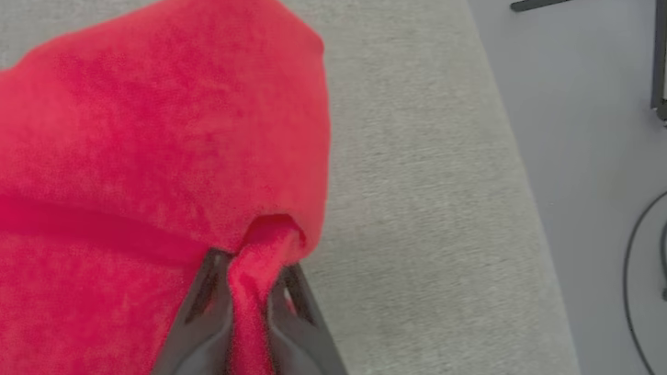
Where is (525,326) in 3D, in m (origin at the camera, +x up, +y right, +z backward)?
(-0.072, 0.098, -0.259)

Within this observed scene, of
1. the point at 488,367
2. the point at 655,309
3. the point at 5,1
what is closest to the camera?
the point at 5,1

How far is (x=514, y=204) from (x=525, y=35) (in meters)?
0.86

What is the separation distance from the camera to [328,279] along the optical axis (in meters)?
0.23

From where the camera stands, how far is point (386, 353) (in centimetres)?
22.8

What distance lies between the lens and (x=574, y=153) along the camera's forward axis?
0.99 m

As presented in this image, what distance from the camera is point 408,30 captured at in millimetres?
273

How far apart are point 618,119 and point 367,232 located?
1046mm

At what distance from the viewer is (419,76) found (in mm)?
269

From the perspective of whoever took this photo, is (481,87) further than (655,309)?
No

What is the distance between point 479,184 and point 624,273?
89.2cm

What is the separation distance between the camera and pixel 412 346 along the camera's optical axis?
0.23m

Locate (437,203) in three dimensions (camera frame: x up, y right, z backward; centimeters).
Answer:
(-0.9, 5.5, -25.8)

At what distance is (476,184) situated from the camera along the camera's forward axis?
270 millimetres

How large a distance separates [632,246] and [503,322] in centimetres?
94.0

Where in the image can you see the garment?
(25, 233)

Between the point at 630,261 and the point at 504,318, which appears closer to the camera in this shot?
the point at 504,318

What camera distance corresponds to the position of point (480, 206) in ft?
0.88
